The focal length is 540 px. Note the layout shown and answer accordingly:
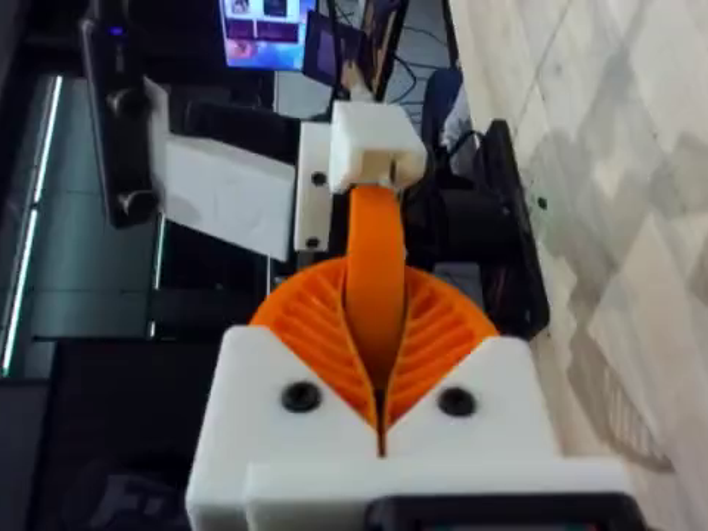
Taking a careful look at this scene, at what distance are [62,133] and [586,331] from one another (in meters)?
2.846

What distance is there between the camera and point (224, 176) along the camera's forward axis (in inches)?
12.61

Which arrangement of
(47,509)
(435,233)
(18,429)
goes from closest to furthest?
1. (435,233)
2. (47,509)
3. (18,429)

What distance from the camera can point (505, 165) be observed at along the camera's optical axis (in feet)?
1.529

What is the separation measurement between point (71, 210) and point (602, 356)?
2634mm

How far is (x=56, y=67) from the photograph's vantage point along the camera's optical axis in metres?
2.801

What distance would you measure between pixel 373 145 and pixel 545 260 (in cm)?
23.4

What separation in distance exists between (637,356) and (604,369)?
0.035 meters

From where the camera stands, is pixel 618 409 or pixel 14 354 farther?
pixel 14 354

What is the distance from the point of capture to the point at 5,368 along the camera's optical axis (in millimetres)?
2235

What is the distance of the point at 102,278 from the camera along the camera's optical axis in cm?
245.8

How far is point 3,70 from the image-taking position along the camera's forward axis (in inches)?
98.62

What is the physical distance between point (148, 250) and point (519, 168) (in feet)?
7.684

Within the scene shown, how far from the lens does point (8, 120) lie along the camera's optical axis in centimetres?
247.1

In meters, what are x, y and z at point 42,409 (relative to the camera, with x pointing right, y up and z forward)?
(-0.761, -0.352, 1.344)

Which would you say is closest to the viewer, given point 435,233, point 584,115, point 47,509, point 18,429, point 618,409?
point 618,409

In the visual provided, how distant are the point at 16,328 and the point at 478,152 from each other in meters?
2.389

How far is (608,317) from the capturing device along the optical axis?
0.334 m

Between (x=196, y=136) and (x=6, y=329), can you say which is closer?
(x=196, y=136)

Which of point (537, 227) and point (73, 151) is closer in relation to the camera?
point (537, 227)

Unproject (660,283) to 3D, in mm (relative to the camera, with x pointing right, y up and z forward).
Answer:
(168, -10, 290)

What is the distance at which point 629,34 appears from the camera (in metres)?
0.320

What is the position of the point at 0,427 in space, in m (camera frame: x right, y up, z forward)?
(-0.847, -0.388, 1.324)
